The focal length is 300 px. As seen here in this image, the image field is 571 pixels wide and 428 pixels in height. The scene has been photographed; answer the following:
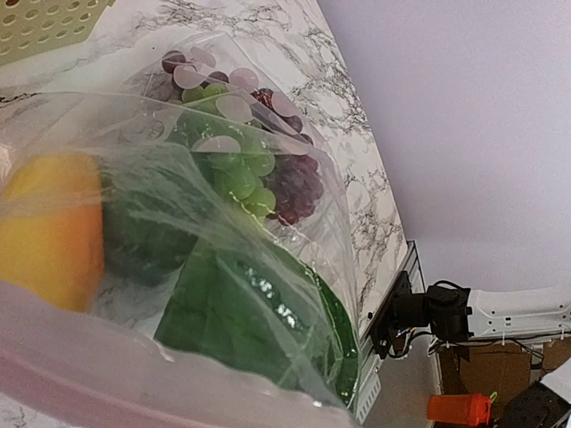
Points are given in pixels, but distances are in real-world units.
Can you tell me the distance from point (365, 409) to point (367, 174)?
402mm

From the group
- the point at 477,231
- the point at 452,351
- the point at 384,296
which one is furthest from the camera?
the point at 452,351

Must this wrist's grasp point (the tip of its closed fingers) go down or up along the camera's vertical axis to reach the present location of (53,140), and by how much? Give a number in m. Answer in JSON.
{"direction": "up", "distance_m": 0.105}

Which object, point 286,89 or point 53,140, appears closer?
point 53,140

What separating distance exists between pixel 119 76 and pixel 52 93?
61mm

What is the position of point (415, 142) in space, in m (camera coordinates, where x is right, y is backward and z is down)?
(0.261, -0.583, -0.164)

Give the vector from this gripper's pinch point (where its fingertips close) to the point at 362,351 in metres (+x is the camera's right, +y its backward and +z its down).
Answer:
(0.106, -0.321, 0.144)

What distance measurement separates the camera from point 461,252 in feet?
1.988

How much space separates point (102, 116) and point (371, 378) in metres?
0.485

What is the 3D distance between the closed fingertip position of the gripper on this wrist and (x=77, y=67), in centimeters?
25.1

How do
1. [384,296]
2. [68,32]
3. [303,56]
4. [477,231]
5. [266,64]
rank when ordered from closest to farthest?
[68,32] < [266,64] < [303,56] < [384,296] < [477,231]

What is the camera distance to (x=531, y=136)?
1.456ft

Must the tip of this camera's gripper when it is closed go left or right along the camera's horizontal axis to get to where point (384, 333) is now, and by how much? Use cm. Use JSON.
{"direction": "right", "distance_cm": 15.2}

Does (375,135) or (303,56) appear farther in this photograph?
(375,135)

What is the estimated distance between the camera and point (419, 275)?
0.674m

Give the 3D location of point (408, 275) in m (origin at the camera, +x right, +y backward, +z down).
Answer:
(0.250, -0.603, 0.117)

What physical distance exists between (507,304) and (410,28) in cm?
54.1

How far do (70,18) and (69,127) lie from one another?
0.077m

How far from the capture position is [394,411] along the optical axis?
478 millimetres

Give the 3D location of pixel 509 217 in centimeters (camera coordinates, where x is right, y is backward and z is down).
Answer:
(46.1, -51.9, -0.7)

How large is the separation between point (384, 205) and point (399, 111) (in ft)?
0.675

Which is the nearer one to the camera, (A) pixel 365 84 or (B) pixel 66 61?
(B) pixel 66 61

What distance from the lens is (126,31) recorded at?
0.206 m

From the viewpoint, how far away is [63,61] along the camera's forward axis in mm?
162

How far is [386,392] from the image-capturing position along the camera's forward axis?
45.9cm

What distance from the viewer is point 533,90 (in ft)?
1.346

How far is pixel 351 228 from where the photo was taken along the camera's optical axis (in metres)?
0.444
